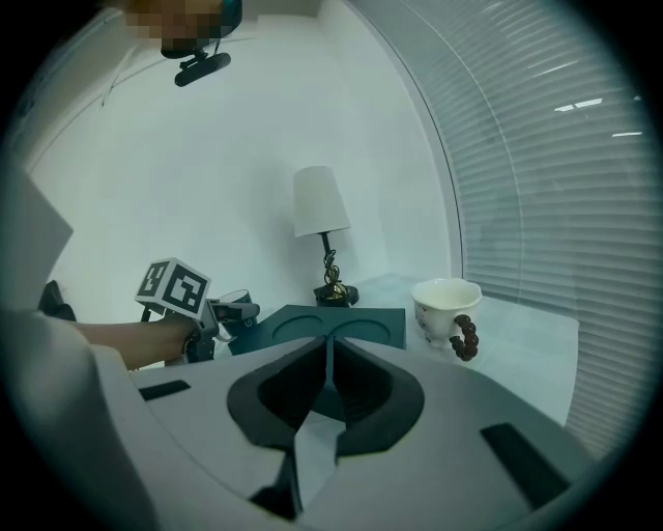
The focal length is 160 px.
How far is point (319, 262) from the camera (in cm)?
52.9
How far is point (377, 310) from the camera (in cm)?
23.0
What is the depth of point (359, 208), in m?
0.558
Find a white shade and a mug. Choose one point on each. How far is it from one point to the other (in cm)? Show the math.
White shade: at (318, 201), depth ≈ 36.3 cm
Mug: at (445, 315), depth ≈ 16.4 cm
Gap across the image ≈ 27.5 cm
Depth gap = 36.3 − 16.4 = 19.9 cm
Distance = √(gap across the image² + depth gap²) = √(27.5² + 19.9²) = 33.9 cm
